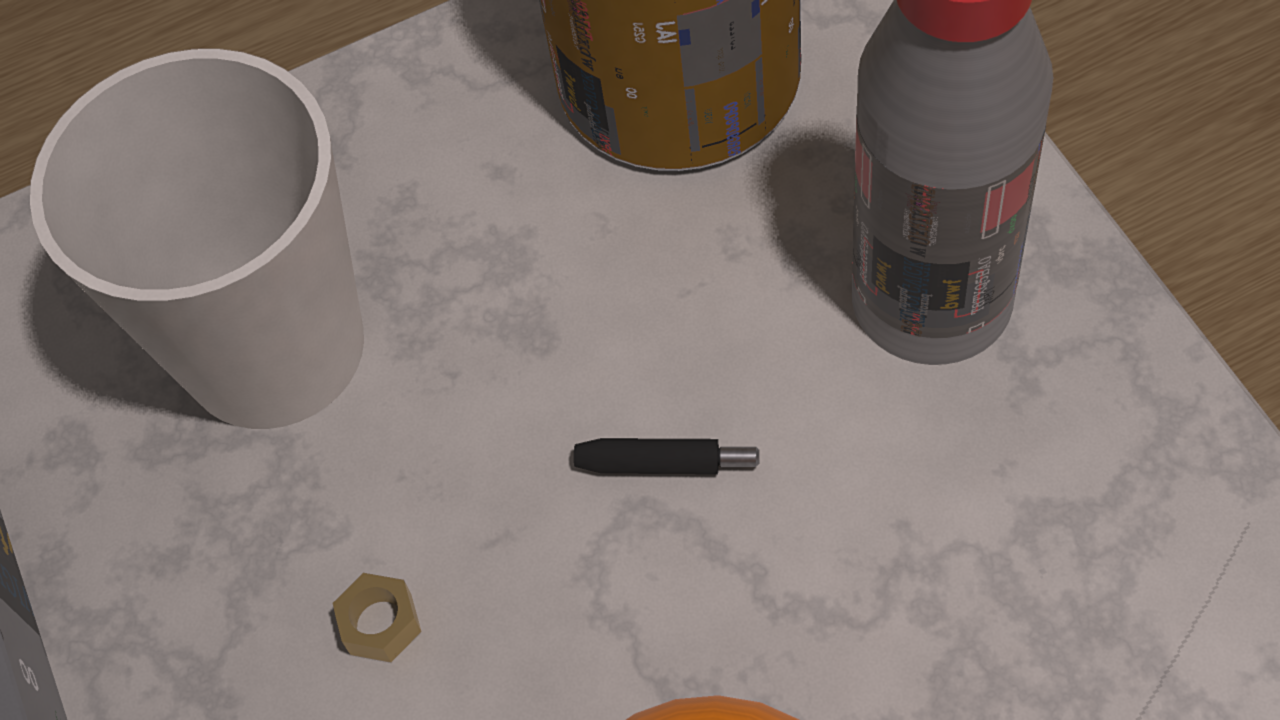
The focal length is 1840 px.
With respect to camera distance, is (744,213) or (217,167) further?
(744,213)

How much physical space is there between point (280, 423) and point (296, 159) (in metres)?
0.07

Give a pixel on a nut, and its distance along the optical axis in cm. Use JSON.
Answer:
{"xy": [370, 595], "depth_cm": 47.9}

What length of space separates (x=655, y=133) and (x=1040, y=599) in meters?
0.17

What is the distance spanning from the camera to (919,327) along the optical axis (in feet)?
1.60

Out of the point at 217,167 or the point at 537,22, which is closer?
the point at 217,167

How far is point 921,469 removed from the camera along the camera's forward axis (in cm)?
48.9

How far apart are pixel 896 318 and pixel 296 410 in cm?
16.5

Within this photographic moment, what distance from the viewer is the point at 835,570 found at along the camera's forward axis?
1.565 ft

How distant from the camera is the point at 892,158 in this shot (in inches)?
16.90

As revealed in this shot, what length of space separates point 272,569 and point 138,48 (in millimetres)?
966

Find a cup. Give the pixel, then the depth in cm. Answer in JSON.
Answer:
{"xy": [199, 211], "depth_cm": 50.6}

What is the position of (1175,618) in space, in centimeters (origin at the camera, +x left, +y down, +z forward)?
(-13.5, 6.5, 46.3)

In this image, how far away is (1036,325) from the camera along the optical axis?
19.96 inches

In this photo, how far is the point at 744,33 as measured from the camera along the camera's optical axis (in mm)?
493

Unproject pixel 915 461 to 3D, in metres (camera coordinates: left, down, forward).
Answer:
(-0.073, 0.027, 0.490)

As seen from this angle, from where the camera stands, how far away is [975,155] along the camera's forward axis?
0.42 m

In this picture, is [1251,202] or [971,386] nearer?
[971,386]

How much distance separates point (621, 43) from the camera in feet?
1.61
